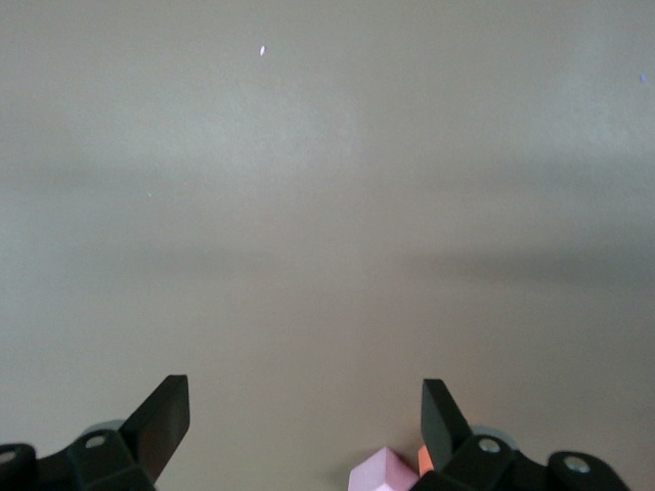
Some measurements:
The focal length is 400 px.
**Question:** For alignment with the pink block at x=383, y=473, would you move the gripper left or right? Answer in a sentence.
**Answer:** For the pink block at x=383, y=473, it's right.

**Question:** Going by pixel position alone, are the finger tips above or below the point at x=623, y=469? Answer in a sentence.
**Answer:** The finger tips appear above the point at x=623, y=469 in the frame.

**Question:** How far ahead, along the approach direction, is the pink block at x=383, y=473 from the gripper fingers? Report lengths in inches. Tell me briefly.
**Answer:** 10.6 inches.

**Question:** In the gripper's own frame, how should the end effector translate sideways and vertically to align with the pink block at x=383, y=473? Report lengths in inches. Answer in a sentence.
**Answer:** Move the gripper 2.8 inches to the right and 8.6 inches down.

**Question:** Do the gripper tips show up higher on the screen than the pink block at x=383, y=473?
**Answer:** Yes.

